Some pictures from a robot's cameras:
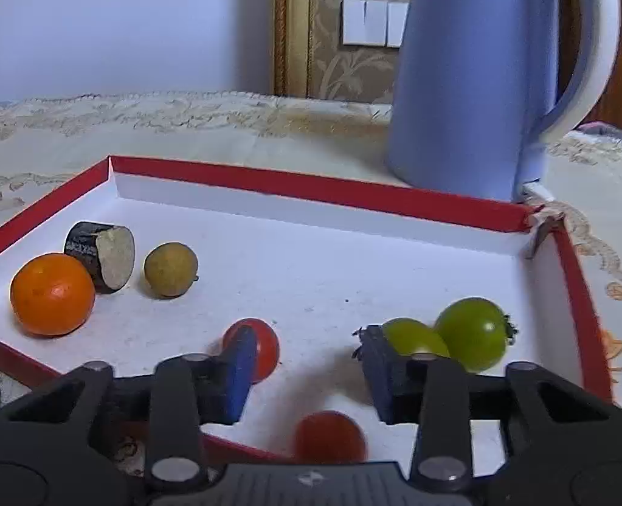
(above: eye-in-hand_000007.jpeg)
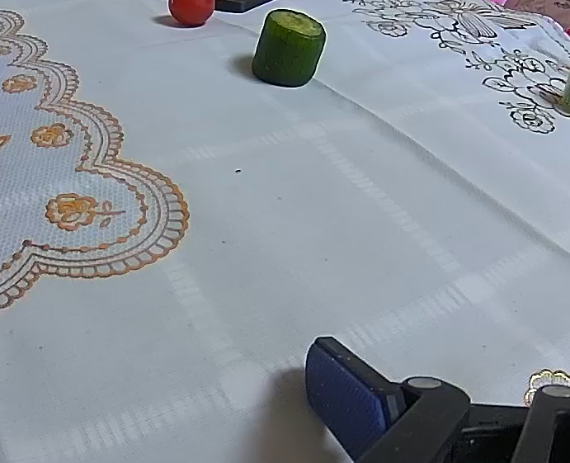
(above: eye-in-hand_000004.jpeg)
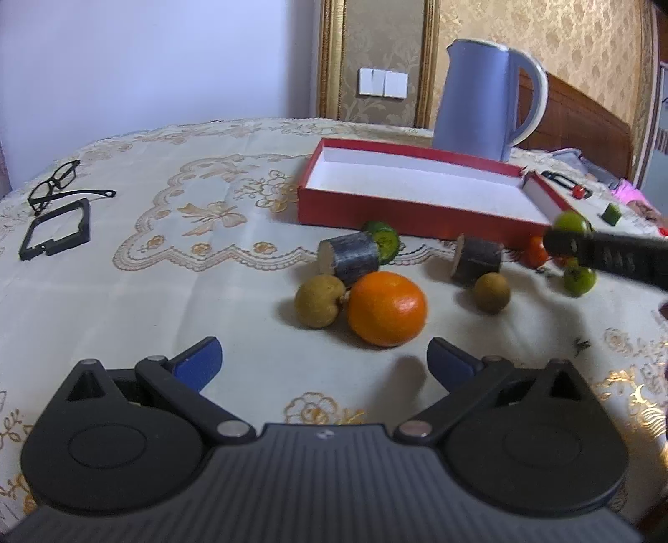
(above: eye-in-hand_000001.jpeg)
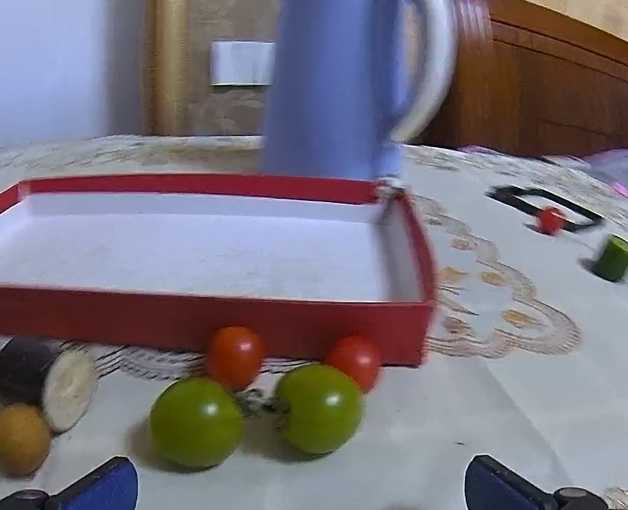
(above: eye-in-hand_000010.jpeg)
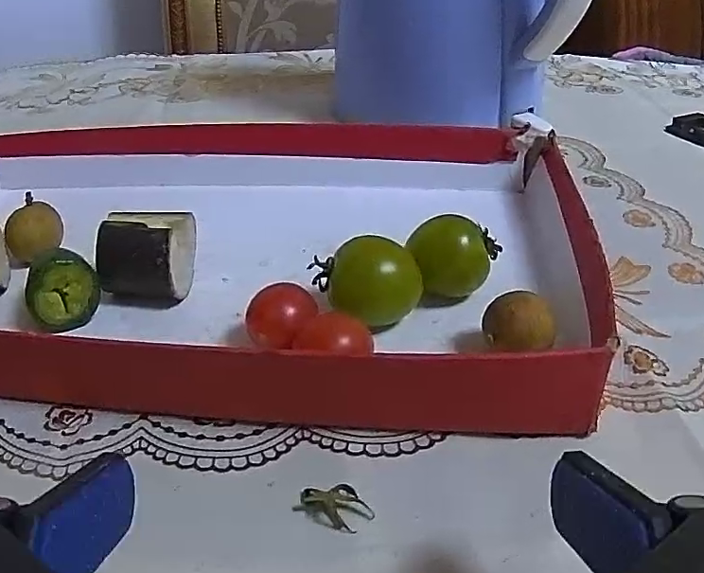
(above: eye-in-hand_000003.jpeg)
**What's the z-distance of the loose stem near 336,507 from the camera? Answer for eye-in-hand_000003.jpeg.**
The camera is 195 millimetres from the loose stem near 336,507.

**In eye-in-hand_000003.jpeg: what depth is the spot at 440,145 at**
I'd estimate 364 millimetres.

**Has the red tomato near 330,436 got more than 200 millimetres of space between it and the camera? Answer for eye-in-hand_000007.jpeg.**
No

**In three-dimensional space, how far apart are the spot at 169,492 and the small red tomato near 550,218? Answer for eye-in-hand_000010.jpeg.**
Approximately 415 millimetres.

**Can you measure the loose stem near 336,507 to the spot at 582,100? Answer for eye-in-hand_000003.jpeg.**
Close to 458 millimetres.

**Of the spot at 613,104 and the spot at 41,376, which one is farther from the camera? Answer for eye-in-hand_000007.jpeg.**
Farther: the spot at 613,104

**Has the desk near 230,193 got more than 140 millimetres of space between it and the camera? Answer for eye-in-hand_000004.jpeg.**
Yes

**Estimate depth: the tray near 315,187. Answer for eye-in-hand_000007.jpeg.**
290 millimetres, roughly.

